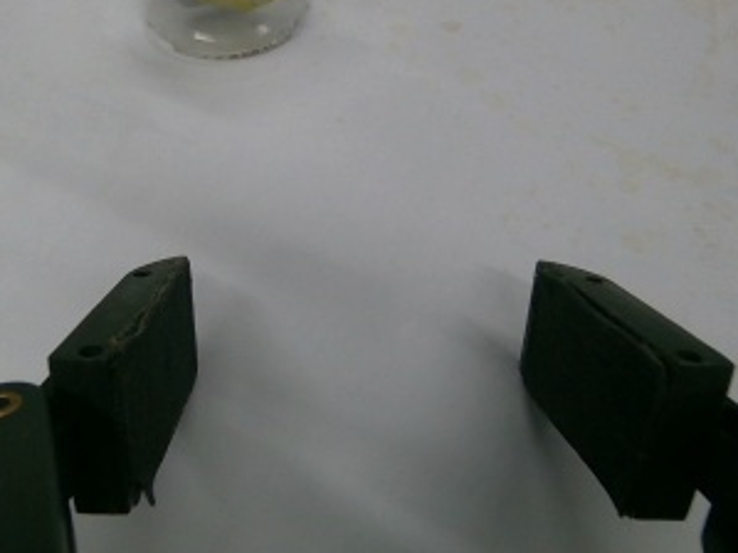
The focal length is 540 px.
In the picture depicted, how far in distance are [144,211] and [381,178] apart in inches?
2.24

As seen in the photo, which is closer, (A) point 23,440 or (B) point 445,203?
(A) point 23,440

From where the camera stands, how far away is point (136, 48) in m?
0.15

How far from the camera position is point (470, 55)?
15.6 cm

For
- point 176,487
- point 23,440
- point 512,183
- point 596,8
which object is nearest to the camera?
point 23,440

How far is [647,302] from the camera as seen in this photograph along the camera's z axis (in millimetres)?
122

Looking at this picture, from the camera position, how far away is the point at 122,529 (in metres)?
0.09

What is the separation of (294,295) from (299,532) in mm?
46

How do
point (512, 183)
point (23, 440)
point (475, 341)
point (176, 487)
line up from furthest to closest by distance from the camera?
point (512, 183) > point (475, 341) > point (176, 487) > point (23, 440)

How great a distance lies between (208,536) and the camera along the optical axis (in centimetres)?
9.0

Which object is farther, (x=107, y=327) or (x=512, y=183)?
(x=512, y=183)

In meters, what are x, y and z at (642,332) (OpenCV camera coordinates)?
(0.035, 0.007, 0.072)

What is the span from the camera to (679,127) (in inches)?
5.89

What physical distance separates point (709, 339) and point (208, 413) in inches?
4.11

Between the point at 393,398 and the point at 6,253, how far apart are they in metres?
0.09

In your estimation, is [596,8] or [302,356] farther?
[596,8]

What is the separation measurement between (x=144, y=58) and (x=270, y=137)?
4.7 cm

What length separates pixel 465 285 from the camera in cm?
12.0

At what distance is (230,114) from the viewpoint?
0.14m

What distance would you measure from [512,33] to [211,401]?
0.14m

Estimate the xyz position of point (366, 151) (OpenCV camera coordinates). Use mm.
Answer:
(-1, -31, 136)

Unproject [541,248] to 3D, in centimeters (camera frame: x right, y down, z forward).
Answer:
(3.9, -0.6, 12.7)

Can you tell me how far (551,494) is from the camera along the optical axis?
0.10m
